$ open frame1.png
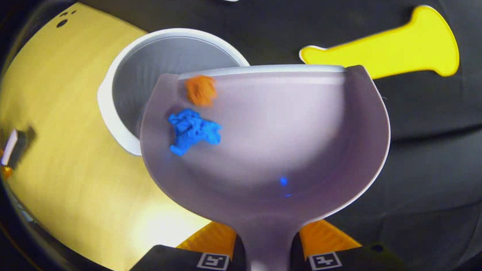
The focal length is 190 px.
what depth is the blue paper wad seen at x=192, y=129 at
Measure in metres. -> 0.160
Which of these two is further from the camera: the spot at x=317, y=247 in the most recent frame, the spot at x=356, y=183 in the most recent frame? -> spot at x=356, y=183 in the most recent frame
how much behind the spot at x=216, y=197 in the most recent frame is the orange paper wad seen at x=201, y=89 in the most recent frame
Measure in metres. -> 0.033
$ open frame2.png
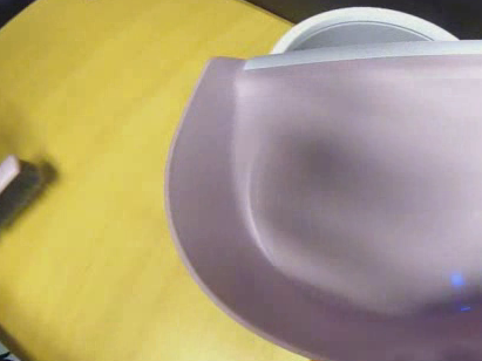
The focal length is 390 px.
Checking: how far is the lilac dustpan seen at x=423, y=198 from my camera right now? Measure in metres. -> 0.141
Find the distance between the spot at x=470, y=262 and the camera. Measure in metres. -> 0.124
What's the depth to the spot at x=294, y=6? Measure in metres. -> 0.522
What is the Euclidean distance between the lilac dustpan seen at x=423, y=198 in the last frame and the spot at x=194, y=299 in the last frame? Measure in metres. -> 0.360
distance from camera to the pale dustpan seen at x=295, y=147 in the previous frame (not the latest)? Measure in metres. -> 0.154
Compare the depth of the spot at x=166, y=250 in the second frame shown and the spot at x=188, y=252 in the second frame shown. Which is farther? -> spot at x=166, y=250 in the second frame shown
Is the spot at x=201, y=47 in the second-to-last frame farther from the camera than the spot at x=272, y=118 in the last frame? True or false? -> True
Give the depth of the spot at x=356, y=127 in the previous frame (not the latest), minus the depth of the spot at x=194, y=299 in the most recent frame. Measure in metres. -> -0.297
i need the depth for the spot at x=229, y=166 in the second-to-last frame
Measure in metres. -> 0.156
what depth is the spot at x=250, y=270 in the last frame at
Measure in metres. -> 0.149
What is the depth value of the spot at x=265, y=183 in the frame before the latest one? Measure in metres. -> 0.147
